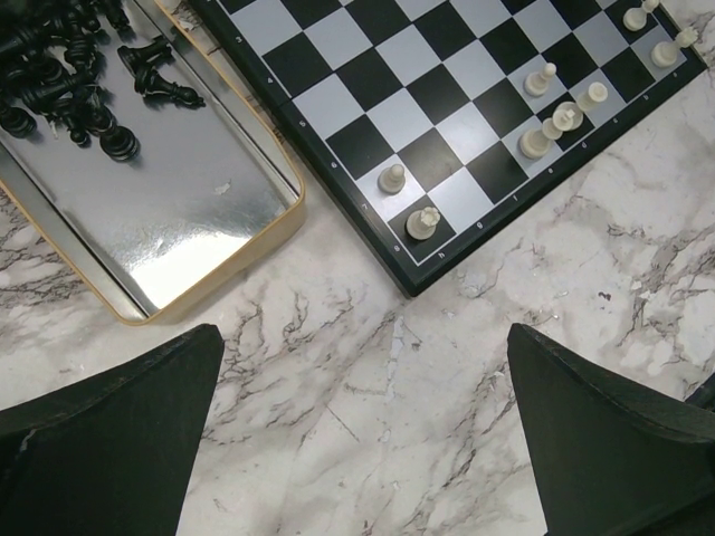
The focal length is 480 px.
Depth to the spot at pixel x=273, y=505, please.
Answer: 282 mm
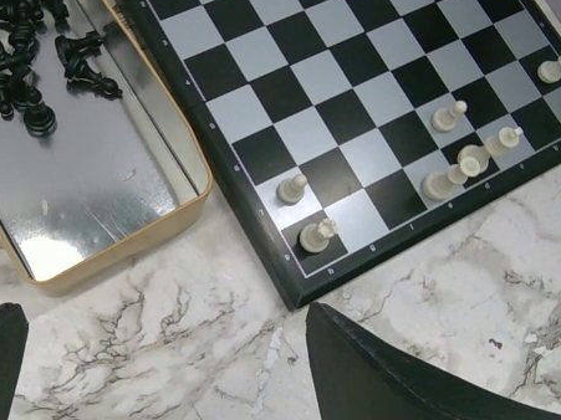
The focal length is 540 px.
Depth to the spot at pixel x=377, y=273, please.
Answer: 362 mm
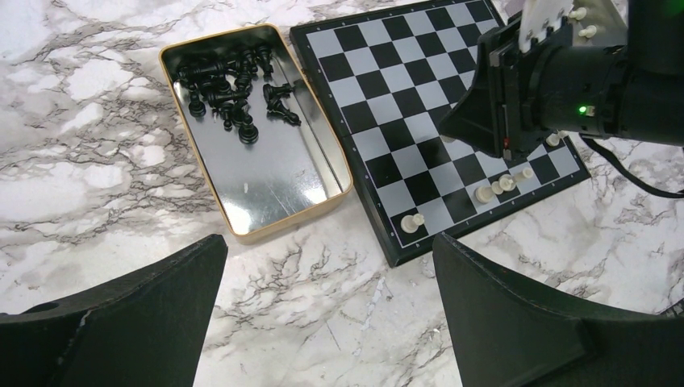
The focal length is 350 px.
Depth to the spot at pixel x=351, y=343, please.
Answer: 325 mm
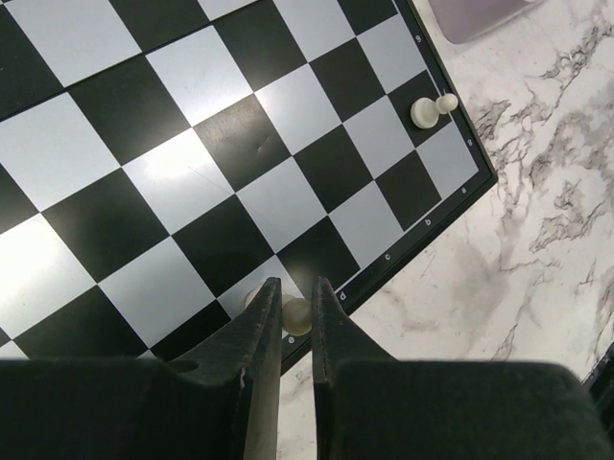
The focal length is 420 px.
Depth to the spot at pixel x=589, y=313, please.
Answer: 302 mm
